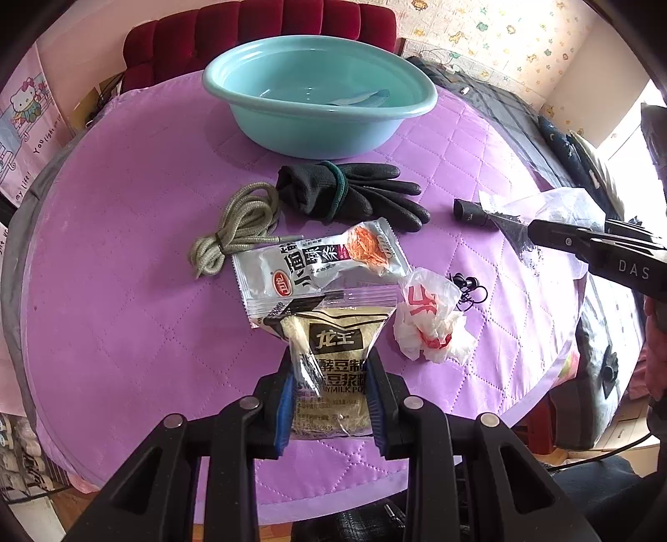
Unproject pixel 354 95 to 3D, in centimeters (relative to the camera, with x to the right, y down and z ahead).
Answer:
(3.9, -29.4, 30.8)

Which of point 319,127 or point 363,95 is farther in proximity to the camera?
point 363,95

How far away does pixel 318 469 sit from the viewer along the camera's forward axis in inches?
6.57

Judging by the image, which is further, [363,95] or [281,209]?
[363,95]

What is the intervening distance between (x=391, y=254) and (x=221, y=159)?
220 millimetres

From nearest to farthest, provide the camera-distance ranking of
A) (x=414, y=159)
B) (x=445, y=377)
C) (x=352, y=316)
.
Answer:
1. (x=352, y=316)
2. (x=445, y=377)
3. (x=414, y=159)

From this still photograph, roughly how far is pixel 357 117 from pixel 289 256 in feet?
0.413

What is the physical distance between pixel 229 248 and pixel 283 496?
8.27 inches

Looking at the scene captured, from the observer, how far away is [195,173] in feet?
0.790

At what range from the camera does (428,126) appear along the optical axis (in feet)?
1.064

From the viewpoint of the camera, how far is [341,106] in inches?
6.54

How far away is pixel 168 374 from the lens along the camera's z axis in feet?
0.568

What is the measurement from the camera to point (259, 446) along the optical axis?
0.205 ft

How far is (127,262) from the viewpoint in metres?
0.195

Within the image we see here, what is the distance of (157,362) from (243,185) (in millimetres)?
192

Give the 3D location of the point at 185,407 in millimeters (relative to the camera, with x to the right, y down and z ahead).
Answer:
(-116, 96, 167)

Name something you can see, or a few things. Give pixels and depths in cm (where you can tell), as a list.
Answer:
- purple table [125, 292]: 18.6 cm
- coiled grey cord [238, 227]
- small black hair tie [469, 288]
- silver snack packet [321, 263]: 19.7 cm
- soy milk powder packet [332, 363]: 10.7 cm
- crumpled white plastic bag [430, 321]: 17.4 cm

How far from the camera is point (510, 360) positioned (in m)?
0.215
